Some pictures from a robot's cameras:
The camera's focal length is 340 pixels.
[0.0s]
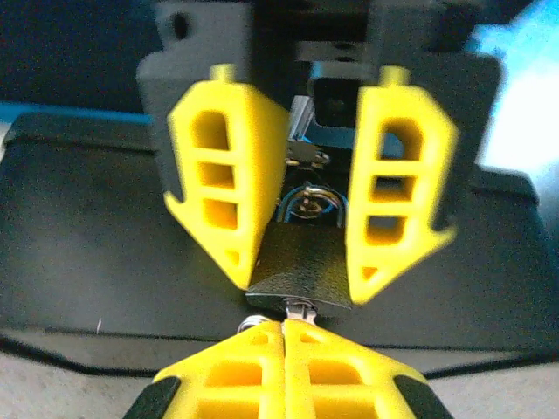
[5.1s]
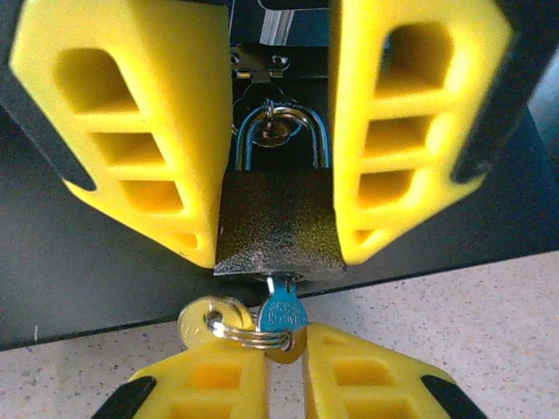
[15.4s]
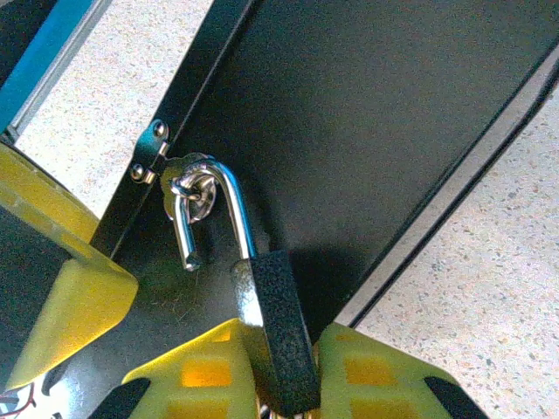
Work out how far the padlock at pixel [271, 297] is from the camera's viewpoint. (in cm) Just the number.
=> 7.0
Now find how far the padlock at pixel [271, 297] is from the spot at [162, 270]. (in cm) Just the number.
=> 6.2
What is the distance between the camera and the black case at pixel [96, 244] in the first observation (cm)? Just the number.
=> 11.9
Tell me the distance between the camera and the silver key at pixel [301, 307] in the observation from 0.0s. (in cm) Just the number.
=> 10.2
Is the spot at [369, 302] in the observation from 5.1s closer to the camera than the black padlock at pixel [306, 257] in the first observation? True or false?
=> false
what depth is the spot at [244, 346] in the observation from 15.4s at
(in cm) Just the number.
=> 7.6
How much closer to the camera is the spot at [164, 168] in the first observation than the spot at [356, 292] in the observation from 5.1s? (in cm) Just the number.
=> 23.3
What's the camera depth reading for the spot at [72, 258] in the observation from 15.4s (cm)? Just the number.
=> 8.0
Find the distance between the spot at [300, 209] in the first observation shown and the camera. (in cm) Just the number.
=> 12.1
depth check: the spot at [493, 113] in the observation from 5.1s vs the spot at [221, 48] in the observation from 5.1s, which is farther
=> spot at [221, 48] in the observation from 5.1s
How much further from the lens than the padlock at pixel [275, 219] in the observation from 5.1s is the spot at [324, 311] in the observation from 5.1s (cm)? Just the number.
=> 21.5
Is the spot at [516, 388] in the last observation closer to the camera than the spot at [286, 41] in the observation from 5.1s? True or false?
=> true
